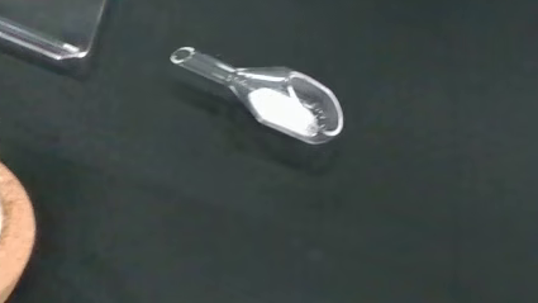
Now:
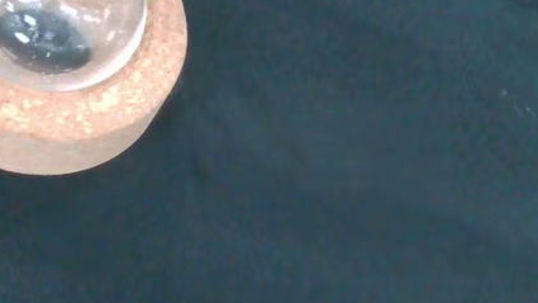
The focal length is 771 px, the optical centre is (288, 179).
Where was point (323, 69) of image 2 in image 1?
[151, 237]
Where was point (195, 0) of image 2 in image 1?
[50, 195]
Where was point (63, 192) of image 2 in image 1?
out of view
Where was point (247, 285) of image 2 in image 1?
out of view
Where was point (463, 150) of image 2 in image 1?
[263, 289]
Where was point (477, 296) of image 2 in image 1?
out of view
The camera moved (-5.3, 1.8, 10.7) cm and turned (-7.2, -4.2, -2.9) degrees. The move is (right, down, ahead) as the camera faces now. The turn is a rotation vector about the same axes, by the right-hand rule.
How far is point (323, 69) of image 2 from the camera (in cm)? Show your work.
Match in image 1: (151, 237)
Lens distortion: small
Without the rotation = (151, 237) rotated by (7.2, 4.2, 2.9) degrees = (209, 134)
Shift in x = 209 − 323 = -114 px
Pixels from centre = 209 − 288 = -79 px
Depth = (focal length × move right − pixels from centre × move ahead) / shift = (771 × (-5.3) − (-79) × 10.7) / (-114) = (-4086.3 − (-845.3)) / (-114) = -3241 / (-114) = 28.4 cm
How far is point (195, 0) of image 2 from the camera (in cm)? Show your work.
Match in image 1: (50, 195)
Lens distortion: small
Without the rotation = (50, 195) rotated by (7.2, 4.2, 2.9) degrees = (111, 88)
Shift in y = 88 − 0 = 88 px
Pixels from centre = 88 − 179 = -91 px
Depth = (focal length × move down − pixels from centre × move ahead) / shift = (771 × 1.8 − (-91) × 10.7) / 88 = (1387.8 − (-973.7)) / 88 = 2361.5 / 88 = 26.8 cm
